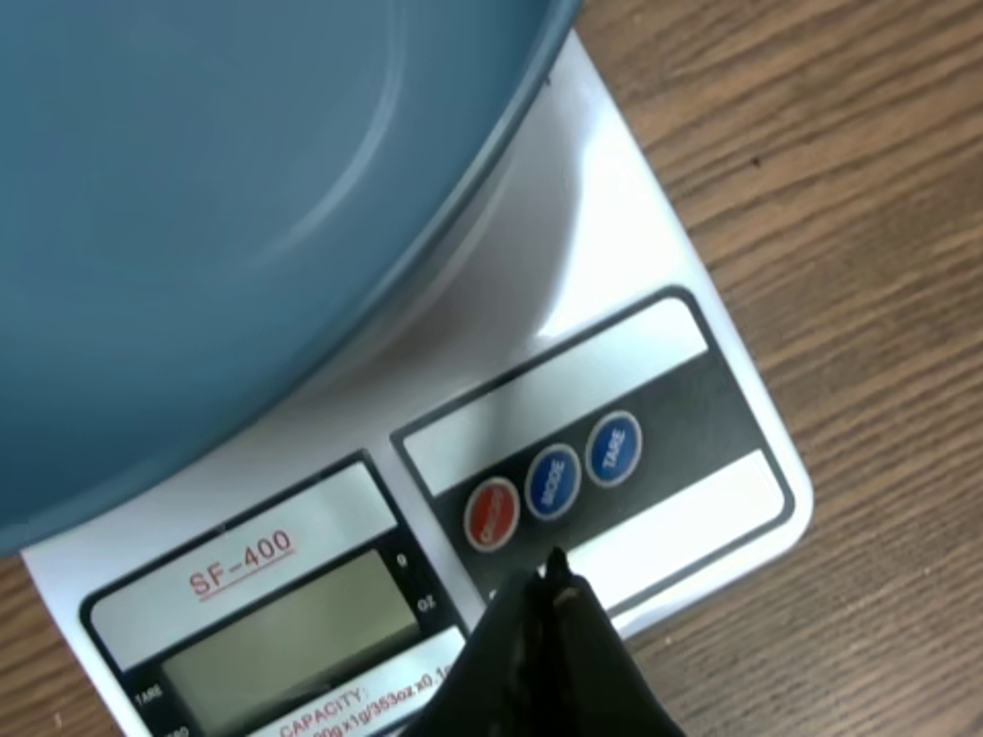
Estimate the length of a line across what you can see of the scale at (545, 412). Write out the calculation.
True size ≈ 15.2 cm
Opposite edges: (63, 636), (707, 278)
Apparent size = √((707 - 63)² + (636 - 278)²) = 737 px
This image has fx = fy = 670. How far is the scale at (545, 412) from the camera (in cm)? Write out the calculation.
Distance = focal length × true size / apparent size = 670 × 15.2 / 737 = 13.8 cm
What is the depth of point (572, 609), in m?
0.079
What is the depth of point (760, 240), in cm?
15.9
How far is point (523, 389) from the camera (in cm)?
13.7
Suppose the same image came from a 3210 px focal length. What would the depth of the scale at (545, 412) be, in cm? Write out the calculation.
Distance = focal length × true size / apparent size = 3210 × 15.2 / 737 = 66.2 cm
